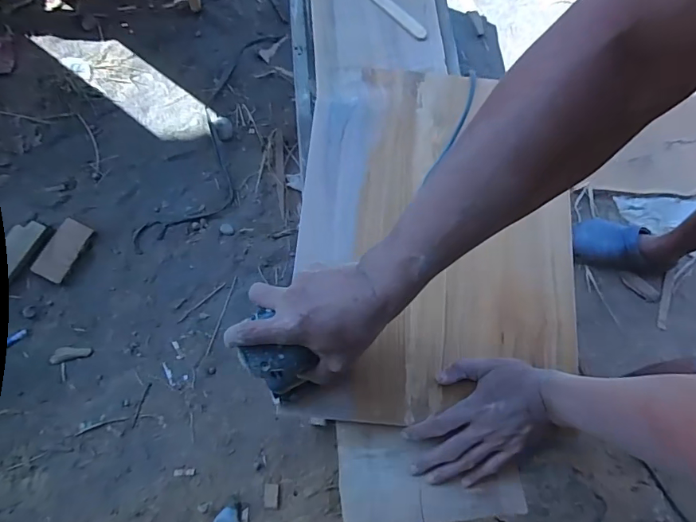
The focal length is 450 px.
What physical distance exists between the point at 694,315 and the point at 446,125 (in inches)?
33.41

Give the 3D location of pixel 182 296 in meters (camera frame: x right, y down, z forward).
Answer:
(-0.371, 0.080, 1.004)

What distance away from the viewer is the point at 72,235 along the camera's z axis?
1.000 meters

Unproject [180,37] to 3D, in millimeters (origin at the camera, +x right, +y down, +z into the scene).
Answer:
(-434, -581, 1160)

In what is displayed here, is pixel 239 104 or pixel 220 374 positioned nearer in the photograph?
pixel 220 374

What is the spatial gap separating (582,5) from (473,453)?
43.4 cm

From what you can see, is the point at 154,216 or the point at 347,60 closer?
the point at 347,60

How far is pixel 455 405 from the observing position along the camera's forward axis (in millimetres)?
510

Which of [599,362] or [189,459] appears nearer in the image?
[189,459]

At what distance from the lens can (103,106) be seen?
1100 millimetres

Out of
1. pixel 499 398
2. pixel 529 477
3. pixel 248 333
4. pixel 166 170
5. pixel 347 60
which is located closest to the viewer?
pixel 248 333

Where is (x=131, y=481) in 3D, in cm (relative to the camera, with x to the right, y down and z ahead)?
(-41.2, 42.2, 85.4)

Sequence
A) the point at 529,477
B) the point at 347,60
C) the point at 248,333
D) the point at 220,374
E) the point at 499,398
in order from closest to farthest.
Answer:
the point at 248,333 < the point at 499,398 < the point at 347,60 < the point at 529,477 < the point at 220,374

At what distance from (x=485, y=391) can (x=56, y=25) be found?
131.7cm

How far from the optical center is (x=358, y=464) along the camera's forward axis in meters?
0.518

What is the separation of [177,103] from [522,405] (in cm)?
103.9

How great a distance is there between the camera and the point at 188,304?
1.000m

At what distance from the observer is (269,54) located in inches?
44.86

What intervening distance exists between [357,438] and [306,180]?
329 mm

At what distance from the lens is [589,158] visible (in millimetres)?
289

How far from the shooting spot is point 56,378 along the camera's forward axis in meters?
0.933

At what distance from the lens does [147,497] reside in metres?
0.850

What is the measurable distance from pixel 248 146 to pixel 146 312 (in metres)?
0.457
